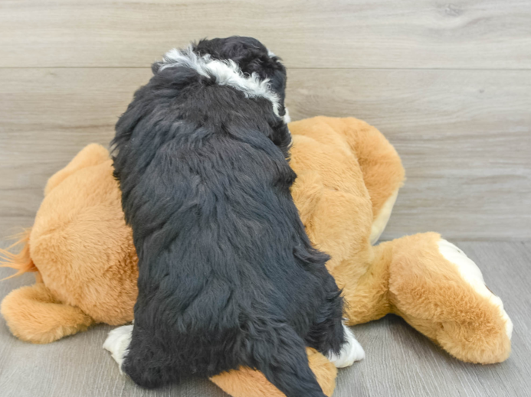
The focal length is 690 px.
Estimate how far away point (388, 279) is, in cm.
66.1
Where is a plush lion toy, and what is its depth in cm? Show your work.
Pixel: (332, 223)
Edges: (2, 250), (477, 269)
Span in the image = sqrt((477 - 2)**2 + (269 - 250)**2) = 475 px
Real span ~ 45.0 cm
Depth = focal length * real span / span in the image = 690 * 45.0 / 475 = 65.4 cm
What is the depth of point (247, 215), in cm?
53.7
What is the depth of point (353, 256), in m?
0.644
